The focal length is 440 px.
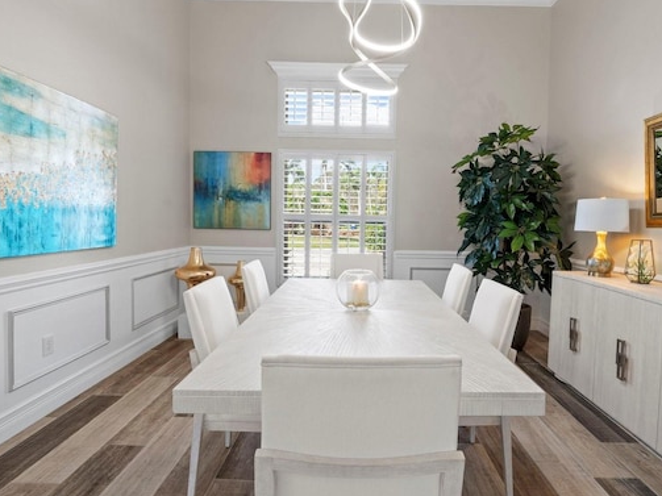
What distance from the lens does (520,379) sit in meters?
1.31

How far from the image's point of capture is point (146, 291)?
3832 millimetres

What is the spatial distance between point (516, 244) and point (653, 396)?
1.61 meters

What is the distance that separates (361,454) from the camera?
3.26 ft

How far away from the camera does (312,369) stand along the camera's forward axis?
37.1 inches

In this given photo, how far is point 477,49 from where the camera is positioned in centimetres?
446

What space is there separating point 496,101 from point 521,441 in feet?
11.1

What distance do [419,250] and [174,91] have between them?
290 cm

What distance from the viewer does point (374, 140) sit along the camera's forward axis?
459 cm

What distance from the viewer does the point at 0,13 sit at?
7.26 ft

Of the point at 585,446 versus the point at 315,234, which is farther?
the point at 315,234

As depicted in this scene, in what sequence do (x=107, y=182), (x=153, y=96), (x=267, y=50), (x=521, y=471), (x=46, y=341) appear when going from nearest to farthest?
(x=521, y=471), (x=46, y=341), (x=107, y=182), (x=153, y=96), (x=267, y=50)

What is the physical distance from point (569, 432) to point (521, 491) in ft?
2.35

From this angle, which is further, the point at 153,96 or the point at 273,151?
the point at 273,151

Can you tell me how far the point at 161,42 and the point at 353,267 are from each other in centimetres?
266

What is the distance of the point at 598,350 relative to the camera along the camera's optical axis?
2.69 m

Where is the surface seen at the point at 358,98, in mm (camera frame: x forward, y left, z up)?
(4586, -295, 1580)

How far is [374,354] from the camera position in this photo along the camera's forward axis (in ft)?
5.03

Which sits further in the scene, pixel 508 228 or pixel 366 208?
pixel 366 208

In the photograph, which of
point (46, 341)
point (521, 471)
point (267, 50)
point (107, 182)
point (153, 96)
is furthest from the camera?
point (267, 50)

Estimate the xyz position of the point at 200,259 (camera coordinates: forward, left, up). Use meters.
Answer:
(4.19, 1.20, -0.10)

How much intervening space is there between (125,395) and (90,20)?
2.46 metres

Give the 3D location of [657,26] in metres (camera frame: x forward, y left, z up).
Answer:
(2.78, -2.16, 1.46)
